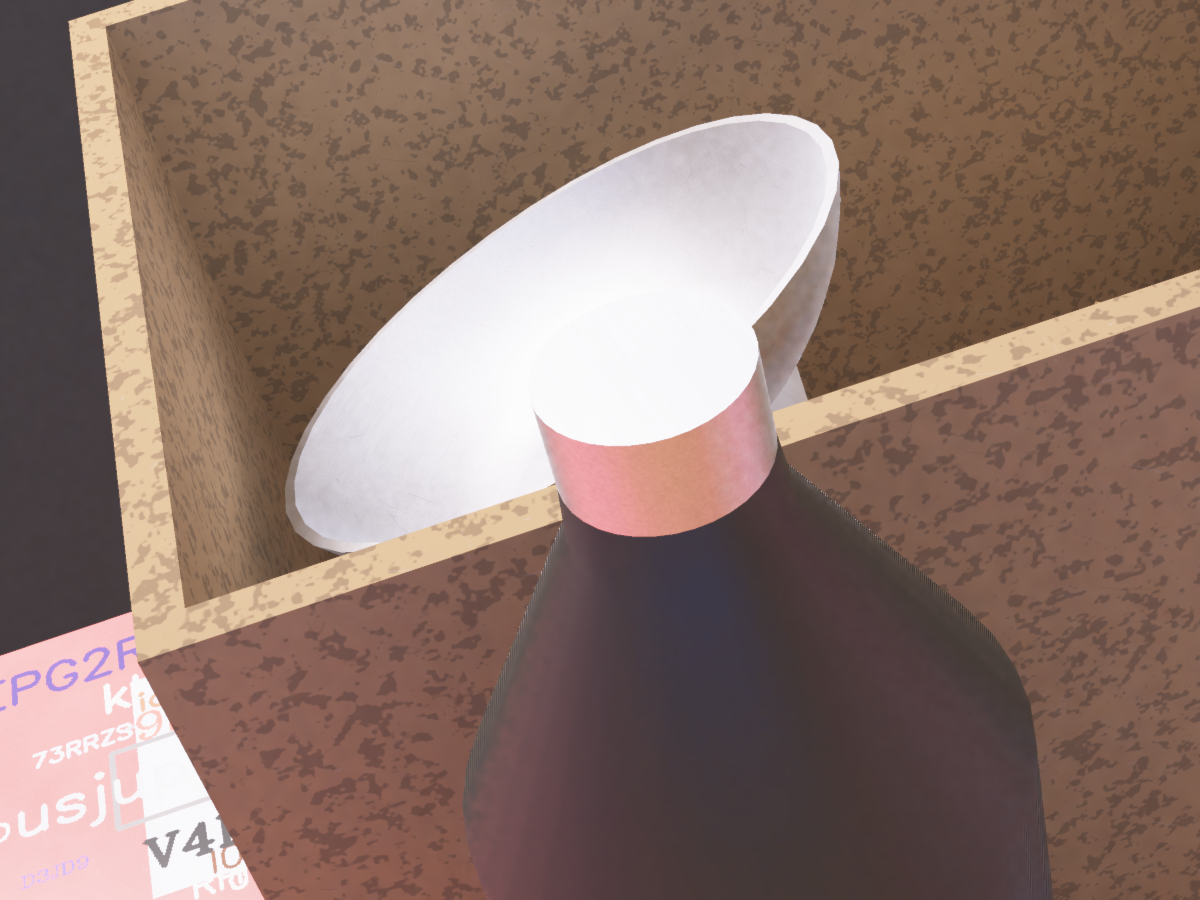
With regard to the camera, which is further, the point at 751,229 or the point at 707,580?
the point at 751,229

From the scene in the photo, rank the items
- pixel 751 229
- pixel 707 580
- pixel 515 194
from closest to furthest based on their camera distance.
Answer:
pixel 707 580
pixel 751 229
pixel 515 194

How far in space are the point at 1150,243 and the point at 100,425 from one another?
0.591 meters

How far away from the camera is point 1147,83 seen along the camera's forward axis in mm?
665

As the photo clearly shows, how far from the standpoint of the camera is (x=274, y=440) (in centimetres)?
64.9

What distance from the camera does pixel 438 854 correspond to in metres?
0.429

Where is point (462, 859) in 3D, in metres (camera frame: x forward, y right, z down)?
(0.432, -0.029, 0.086)

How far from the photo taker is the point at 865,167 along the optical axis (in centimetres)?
65.8

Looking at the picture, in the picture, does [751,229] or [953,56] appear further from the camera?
[953,56]

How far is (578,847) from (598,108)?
14.56 inches

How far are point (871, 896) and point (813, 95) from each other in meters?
0.396

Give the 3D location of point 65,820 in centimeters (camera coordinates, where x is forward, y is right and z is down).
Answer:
(65.3, -16.9, 11.7)

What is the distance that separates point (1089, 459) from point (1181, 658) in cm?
7.0

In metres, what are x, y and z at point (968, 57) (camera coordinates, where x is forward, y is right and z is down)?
(0.641, 0.115, -0.122)

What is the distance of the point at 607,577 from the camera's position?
27.1 cm

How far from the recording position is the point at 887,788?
11.01 inches

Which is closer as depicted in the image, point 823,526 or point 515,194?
point 823,526

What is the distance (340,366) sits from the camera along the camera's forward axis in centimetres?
65.5

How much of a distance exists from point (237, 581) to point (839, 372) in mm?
299

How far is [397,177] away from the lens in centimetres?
61.8

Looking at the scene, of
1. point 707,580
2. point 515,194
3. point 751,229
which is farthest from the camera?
point 515,194

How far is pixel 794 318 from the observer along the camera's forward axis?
457 mm

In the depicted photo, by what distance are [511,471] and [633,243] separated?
2.94 inches
